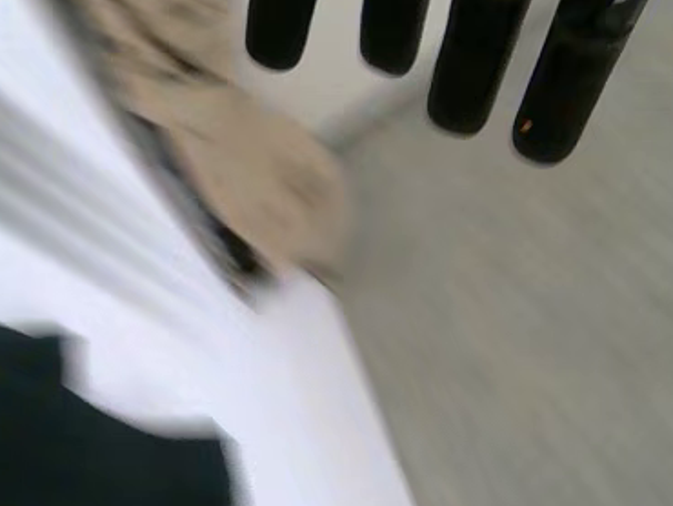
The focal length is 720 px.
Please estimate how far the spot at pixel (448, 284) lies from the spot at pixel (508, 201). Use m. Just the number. 0.107
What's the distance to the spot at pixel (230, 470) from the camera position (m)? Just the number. 0.337
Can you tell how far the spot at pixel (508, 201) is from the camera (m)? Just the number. 0.747
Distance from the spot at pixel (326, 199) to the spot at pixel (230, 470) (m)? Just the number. 0.434
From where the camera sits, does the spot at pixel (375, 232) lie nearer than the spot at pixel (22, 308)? No
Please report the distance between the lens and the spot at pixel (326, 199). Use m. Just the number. 0.739
